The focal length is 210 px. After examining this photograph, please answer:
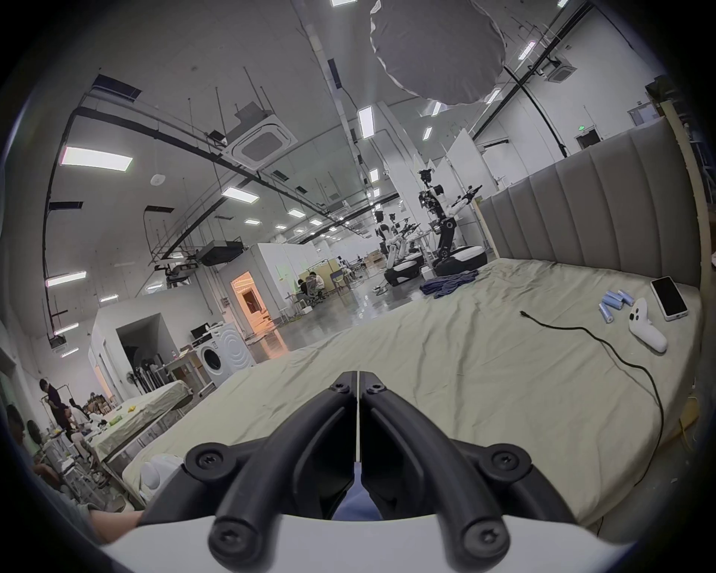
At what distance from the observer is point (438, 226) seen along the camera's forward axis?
2.673 m

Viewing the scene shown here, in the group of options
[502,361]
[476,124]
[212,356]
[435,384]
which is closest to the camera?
[502,361]

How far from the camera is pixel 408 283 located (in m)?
4.072

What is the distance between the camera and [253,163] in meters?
3.212

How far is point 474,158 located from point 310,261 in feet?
22.541

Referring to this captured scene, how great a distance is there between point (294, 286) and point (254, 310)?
1849 millimetres

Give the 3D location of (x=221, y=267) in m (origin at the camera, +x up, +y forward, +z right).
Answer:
(0.810, 7.538, -5.584)

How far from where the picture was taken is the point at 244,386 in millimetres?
963

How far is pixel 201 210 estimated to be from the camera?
19.887ft

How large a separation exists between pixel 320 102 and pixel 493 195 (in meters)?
6.085

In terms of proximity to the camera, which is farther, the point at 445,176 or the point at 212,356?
the point at 445,176

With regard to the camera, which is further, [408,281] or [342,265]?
[342,265]

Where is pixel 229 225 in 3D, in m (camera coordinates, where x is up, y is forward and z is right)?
(2.457, 7.309, -5.158)

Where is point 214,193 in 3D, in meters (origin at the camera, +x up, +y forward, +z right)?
(3.166, 5.689, -4.880)

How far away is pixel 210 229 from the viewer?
6.849 metres

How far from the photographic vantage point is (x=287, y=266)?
7987 millimetres

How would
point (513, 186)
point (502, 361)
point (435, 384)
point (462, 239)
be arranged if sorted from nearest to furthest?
point (502, 361) → point (435, 384) → point (513, 186) → point (462, 239)

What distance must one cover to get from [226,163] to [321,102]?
10.961ft

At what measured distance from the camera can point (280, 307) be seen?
290.81 inches

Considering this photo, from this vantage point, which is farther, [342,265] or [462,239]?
[342,265]

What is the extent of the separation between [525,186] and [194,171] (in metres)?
7.072

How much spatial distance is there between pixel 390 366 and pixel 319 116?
7.040 metres

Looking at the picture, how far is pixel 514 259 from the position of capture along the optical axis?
0.875 metres
